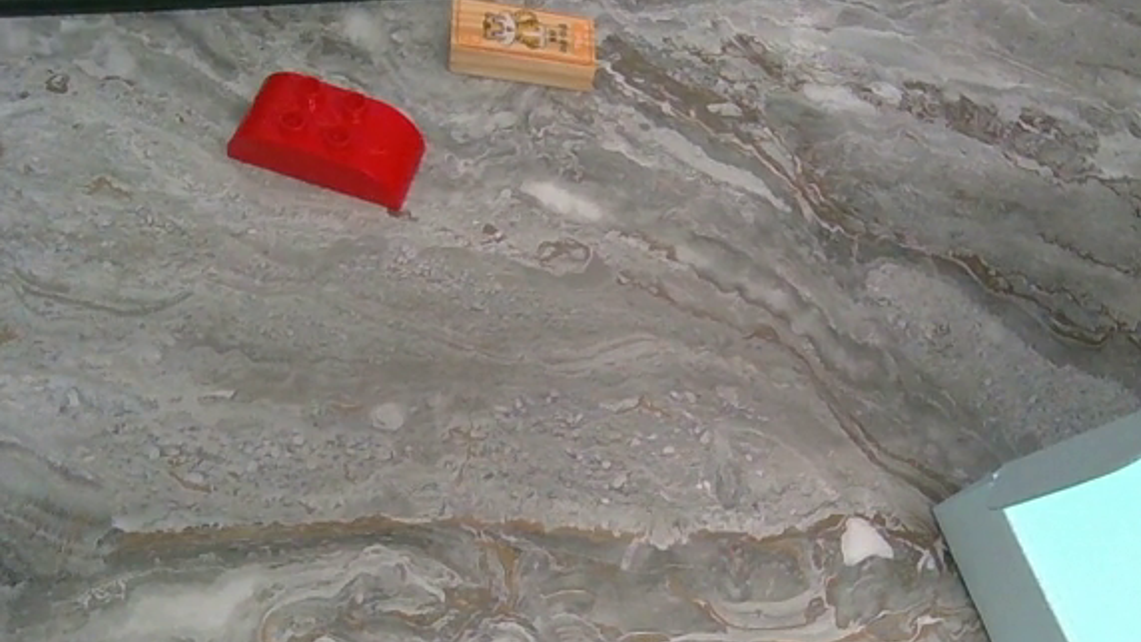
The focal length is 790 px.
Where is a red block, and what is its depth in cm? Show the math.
Location: (326, 134)
Endpoints: (314, 184), (346, 89)
Size in the image = sqrt((346 - 314)^2 + (184 - 89)^2) = 100 px
Actual size ≈ 3.6 cm
Distance = focal length * actual size / size in the image = 790 * 3.6 / 100 = 28.4 cm
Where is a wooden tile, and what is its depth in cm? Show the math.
Location: (523, 44)
Endpoints: (449, 33), (595, 54)
Size in the image = sqrt((595 - 449)^2 + (54 - 33)^2) = 148 px
Actual size ≈ 6.0 cm
Distance = focal length * actual size / size in the image = 790 * 6.0 / 148 = 32.0 cm
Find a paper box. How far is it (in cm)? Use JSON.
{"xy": [1138, 573], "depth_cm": 32.5}
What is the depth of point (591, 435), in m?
0.285
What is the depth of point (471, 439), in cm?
27.3
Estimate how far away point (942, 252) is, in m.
0.363
